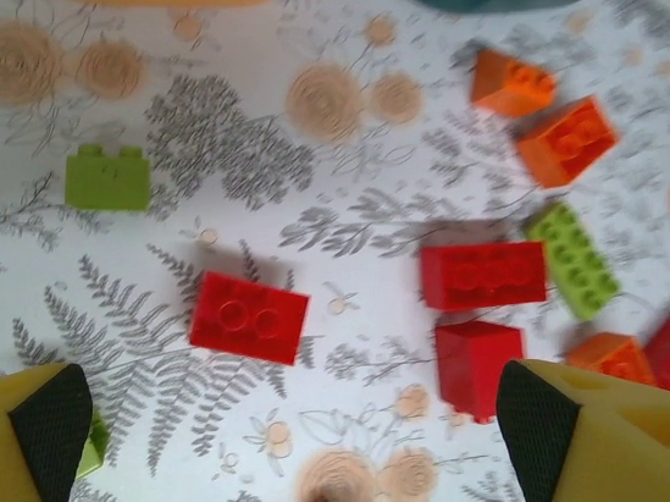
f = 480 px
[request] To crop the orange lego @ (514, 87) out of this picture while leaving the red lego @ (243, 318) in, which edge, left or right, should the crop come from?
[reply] Right
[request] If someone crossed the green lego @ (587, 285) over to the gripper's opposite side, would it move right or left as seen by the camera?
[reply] Left
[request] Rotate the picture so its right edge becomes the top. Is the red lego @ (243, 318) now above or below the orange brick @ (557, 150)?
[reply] Below
